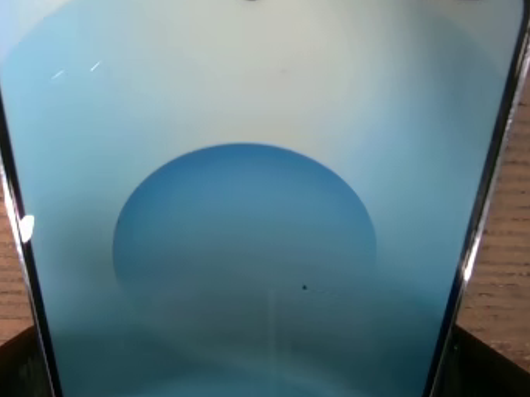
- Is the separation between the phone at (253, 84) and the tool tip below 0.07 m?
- Yes.
